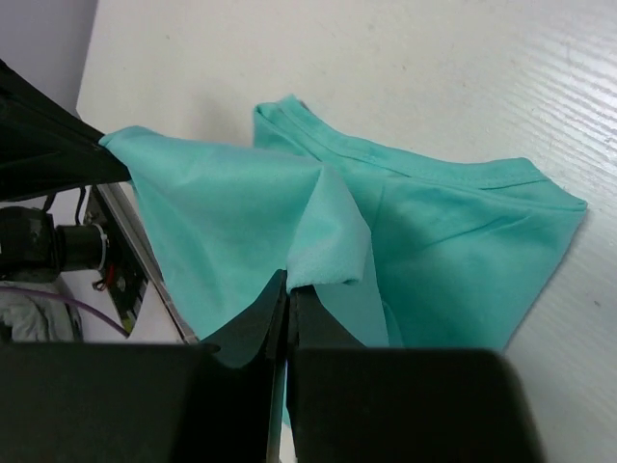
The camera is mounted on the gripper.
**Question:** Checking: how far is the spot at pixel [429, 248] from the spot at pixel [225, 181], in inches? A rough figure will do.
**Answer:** 5

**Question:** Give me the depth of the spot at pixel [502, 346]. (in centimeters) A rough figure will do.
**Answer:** 19

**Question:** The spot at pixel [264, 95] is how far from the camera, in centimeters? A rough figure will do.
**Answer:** 31

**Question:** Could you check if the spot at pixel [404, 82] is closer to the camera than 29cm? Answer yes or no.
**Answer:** Yes

